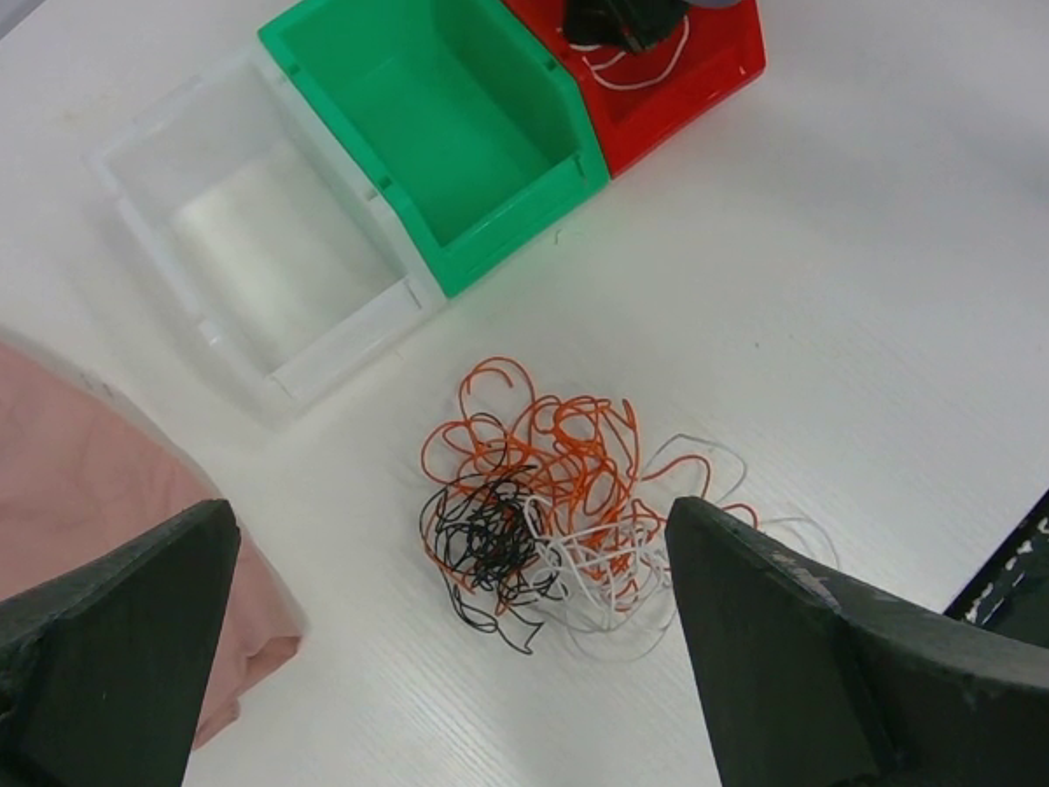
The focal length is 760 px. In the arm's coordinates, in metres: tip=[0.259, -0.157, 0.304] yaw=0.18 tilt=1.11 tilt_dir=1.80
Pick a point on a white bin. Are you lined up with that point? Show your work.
White bin: at (270, 233)
Going straight down, the gripper lands at: (504, 558)
Error right in the image ≈ -0.146 m
Error up in the image ≈ 0.208 m
Image right, in the arm's axes = (cos(yaw), sin(yaw)) = (cos(0.18), sin(0.18)) = (0.984, 0.179)
Image up, in the arm's axes = (-sin(yaw), cos(yaw)) = (-0.179, 0.984)
Move = error right · image right + error up · image up = -0.146 · (0.984, 0.179) + 0.208 · (-0.179, 0.984) = (-0.181, 0.179) m
Target = tip + move = (0.259, -0.157) + (-0.181, 0.179) = (0.078, 0.022) m
Length of the move = √((-0.181)² + 0.179²) = 0.255 m
Lined up (within 0.02 m)? 0.255 ≥ 0.02, so no
